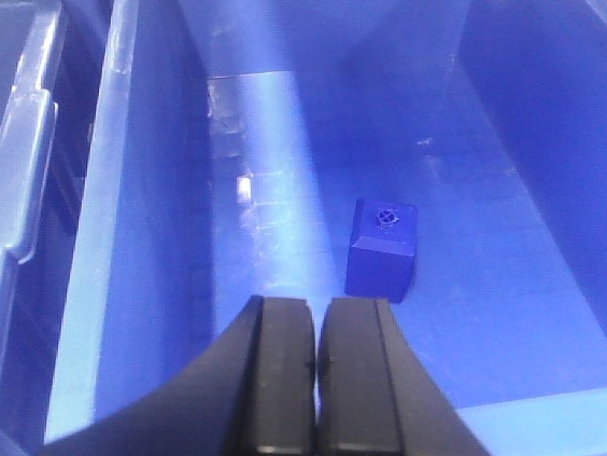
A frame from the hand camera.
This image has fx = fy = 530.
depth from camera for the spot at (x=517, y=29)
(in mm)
466 millimeters

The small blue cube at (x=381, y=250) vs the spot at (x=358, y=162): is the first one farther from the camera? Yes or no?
no

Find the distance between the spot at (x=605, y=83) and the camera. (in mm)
364 millimeters

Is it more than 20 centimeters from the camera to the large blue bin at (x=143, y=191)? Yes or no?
yes

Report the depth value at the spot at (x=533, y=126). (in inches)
18.0 inches

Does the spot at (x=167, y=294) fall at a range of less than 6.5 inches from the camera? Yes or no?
no

